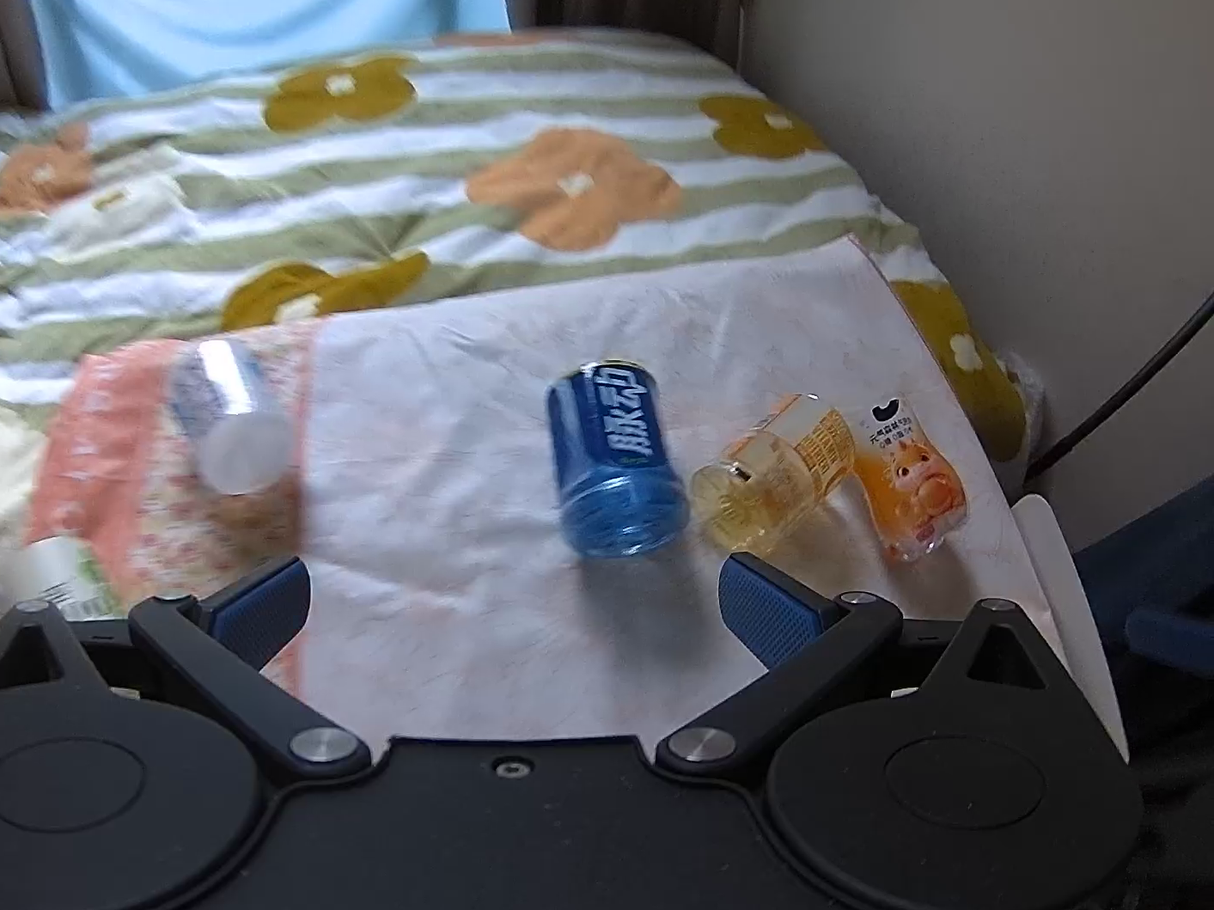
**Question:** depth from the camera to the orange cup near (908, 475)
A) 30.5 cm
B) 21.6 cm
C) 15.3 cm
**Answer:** A)

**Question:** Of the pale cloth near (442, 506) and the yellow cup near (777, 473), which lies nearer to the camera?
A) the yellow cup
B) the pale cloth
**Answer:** A)

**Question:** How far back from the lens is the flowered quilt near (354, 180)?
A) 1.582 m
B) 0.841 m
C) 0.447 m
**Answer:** B)

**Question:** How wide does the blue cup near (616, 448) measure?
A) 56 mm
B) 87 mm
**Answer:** A)

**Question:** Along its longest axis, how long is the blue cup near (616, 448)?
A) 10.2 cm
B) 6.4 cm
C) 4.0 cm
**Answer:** A)

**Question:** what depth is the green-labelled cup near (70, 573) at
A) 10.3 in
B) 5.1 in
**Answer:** A)

